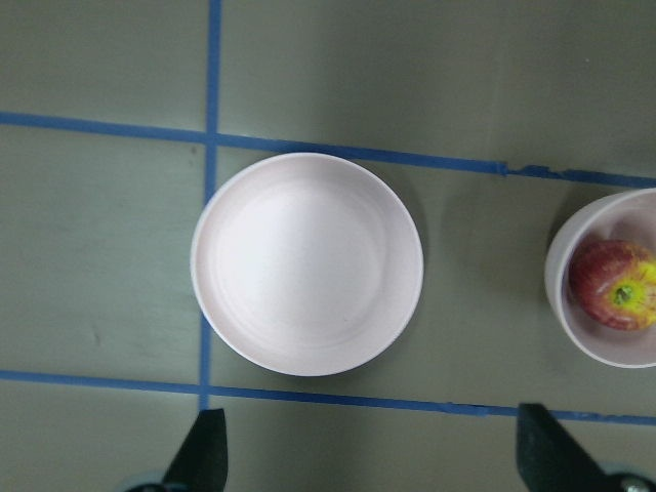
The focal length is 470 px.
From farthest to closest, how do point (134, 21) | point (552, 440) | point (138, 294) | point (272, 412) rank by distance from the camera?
point (272, 412) → point (138, 294) → point (134, 21) → point (552, 440)

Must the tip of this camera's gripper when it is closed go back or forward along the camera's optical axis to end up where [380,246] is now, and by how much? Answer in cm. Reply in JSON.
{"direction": "forward", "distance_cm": 28.1}

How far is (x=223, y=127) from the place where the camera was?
1.380 feet

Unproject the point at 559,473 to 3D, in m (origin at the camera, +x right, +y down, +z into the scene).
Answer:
(0.057, 0.057, 0.118)

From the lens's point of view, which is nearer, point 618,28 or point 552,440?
point 552,440

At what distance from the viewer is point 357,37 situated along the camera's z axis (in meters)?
0.40

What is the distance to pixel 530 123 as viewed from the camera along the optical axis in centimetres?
42.3

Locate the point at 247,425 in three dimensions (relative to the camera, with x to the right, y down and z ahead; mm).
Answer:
(-87, 186, 488)

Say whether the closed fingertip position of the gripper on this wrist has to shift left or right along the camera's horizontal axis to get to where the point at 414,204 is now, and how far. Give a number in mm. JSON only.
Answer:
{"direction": "right", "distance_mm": 64}

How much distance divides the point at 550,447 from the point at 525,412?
0.02 metres

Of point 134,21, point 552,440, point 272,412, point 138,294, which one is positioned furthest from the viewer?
point 272,412

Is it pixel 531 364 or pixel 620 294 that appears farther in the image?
pixel 531 364

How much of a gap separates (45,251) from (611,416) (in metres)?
0.59

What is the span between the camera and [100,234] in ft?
1.44

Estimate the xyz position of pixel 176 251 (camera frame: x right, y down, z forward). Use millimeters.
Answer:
(-146, 6, 446)

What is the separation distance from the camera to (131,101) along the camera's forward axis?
0.41 m

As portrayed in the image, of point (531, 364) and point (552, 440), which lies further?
point (531, 364)

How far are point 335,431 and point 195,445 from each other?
39.4cm

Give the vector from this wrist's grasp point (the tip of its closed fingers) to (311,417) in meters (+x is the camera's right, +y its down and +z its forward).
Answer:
(-0.034, 0.119, 0.326)

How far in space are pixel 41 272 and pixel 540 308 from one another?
0.48 metres

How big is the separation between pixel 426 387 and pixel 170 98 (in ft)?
1.20

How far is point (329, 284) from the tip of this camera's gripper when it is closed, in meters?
0.29

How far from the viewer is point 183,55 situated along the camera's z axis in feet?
1.33

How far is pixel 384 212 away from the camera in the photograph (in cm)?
43.2

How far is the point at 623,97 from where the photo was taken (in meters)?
0.42

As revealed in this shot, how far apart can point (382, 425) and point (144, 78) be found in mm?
402

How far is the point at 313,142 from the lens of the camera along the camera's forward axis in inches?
16.72
